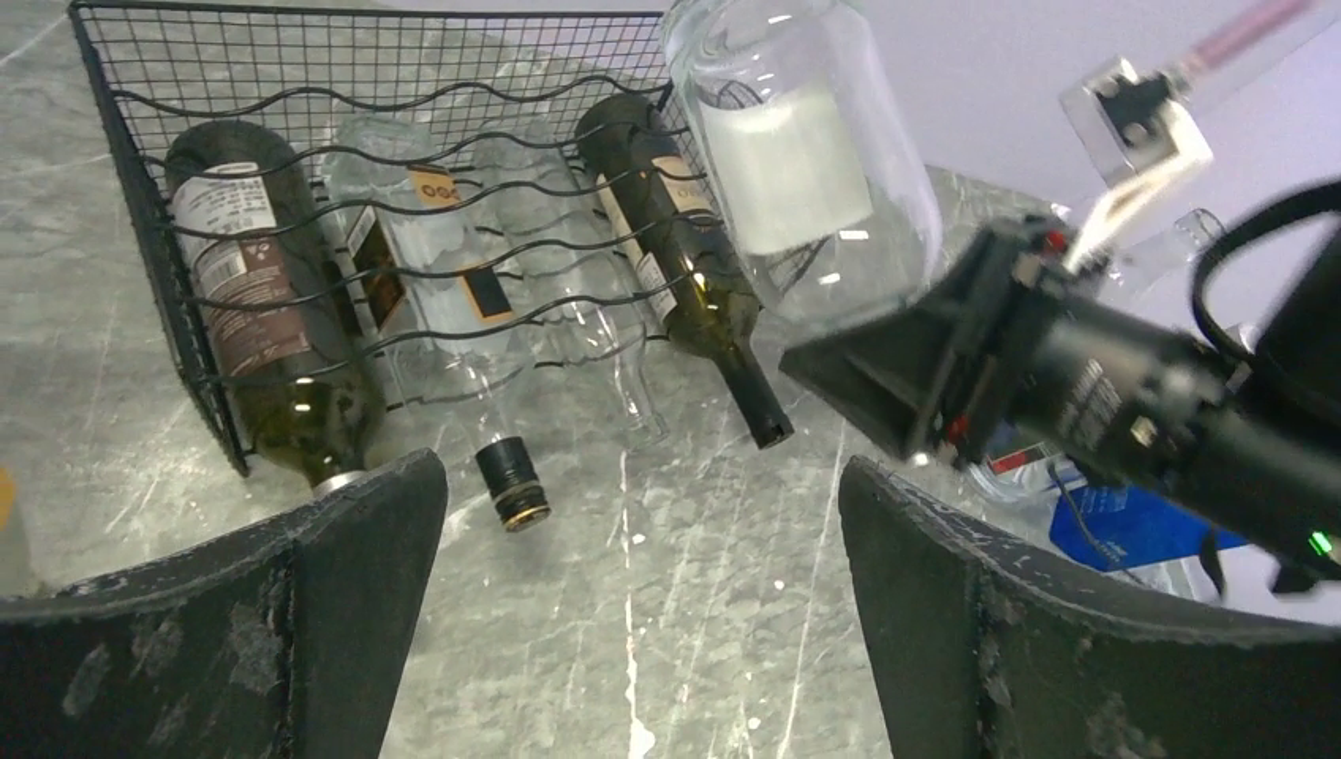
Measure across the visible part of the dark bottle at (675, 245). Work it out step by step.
Actual span ≈ 29.5 cm
Endpoints: (601, 101), (777, 441)
Span in the image = √((777 − 601)² + (441 − 101)²) = 383 px
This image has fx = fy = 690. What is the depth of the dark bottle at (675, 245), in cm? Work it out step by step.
Distance from the camera = focal length × actual span / span in the image = 690 × 29.5 / 383 = 53.1 cm
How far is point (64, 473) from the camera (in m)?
0.36
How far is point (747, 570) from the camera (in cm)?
49.3
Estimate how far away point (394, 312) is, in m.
0.40
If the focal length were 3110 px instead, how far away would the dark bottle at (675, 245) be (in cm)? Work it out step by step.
Distance from the camera = focal length × actual span / span in the image = 3110 × 29.5 / 383 = 239.5 cm
